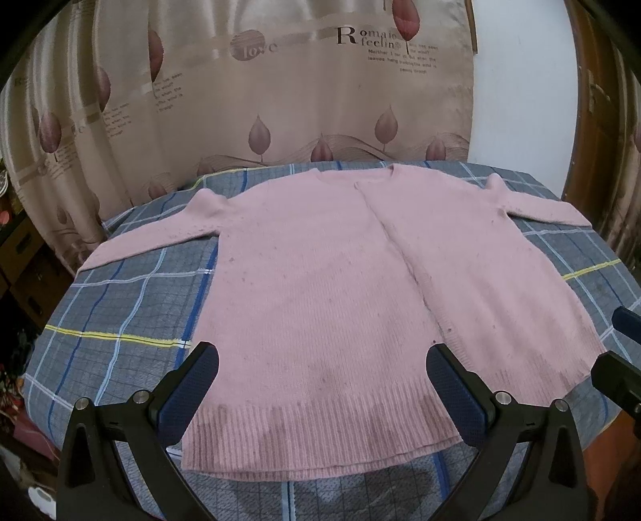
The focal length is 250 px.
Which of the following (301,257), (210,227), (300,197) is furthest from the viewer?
(300,197)

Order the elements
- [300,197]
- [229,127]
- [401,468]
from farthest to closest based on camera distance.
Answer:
[229,127], [300,197], [401,468]

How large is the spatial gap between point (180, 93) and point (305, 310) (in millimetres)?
524

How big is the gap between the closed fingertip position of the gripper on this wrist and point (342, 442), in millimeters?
82

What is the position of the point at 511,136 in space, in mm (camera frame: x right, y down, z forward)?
(529, -370, 450)

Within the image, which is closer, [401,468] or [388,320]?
[401,468]

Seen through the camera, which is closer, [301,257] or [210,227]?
[301,257]

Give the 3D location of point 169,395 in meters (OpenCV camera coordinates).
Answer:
(-0.050, 0.042, 0.062)

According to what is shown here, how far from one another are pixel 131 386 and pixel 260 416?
14.5 cm

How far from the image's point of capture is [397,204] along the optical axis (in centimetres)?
36.3

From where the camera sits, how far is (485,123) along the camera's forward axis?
439mm

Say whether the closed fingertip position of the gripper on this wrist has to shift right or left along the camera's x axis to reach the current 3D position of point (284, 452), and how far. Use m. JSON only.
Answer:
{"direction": "left", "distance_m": 0.025}

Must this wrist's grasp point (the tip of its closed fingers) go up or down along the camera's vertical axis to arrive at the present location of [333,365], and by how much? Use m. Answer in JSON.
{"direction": "down", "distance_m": 0.040}

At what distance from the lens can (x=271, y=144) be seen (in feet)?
1.658

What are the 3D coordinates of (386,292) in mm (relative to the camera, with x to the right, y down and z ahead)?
(63, 22, 233)

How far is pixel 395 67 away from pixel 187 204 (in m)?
0.499

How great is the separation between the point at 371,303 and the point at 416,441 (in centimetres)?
13.1

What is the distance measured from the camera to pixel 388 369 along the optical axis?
174 mm

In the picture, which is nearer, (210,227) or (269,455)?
(269,455)

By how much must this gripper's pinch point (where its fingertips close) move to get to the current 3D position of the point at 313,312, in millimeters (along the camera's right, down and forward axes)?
(-7, 4, 93)

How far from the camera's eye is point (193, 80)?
350mm

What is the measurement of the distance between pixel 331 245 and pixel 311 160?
326 mm

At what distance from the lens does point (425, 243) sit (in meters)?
0.284

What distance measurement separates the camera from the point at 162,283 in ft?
0.921

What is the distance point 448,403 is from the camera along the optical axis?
80mm

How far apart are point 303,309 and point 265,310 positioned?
37 millimetres

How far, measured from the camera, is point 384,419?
0.144 meters
